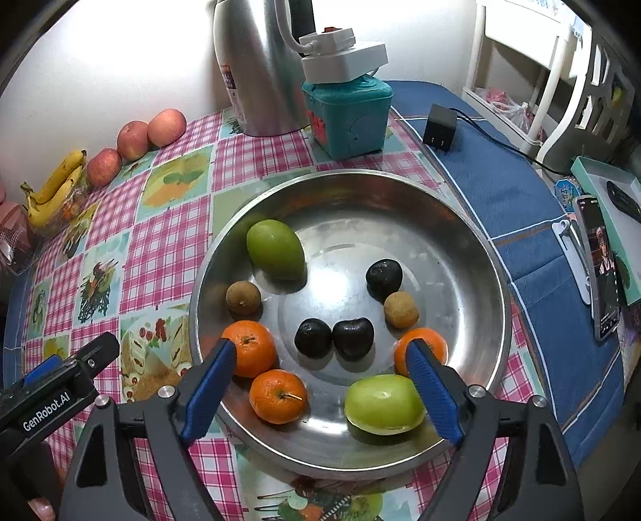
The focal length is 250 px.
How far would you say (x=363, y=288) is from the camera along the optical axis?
192 millimetres

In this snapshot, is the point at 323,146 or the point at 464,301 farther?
the point at 323,146

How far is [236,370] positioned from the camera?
14.7cm

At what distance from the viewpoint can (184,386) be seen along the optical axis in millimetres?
70

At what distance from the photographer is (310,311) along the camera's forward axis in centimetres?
18.8

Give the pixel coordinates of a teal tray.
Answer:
(607, 213)

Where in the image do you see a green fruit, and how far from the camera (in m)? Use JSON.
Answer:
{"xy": [383, 405], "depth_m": 0.122}

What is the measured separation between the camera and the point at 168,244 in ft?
0.757

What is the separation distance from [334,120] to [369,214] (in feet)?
0.340

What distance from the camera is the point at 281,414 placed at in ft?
0.434

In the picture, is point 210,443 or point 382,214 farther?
point 382,214

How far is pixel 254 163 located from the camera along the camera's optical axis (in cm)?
26.9

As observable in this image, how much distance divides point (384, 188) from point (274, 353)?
163 mm

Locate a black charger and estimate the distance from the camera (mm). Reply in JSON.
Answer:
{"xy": [440, 128], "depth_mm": 235}

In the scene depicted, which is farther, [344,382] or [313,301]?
[313,301]

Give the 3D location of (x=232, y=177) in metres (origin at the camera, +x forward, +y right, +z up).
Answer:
(0.262, -0.103, 0.116)

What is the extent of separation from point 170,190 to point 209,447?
299 mm

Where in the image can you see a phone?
(601, 272)

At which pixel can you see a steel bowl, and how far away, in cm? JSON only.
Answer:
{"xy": [461, 224], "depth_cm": 17.4}

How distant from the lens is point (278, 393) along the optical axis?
13.5 centimetres

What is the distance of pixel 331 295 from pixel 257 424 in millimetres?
111

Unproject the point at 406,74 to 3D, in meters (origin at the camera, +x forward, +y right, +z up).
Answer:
(0.364, 0.183, 0.423)
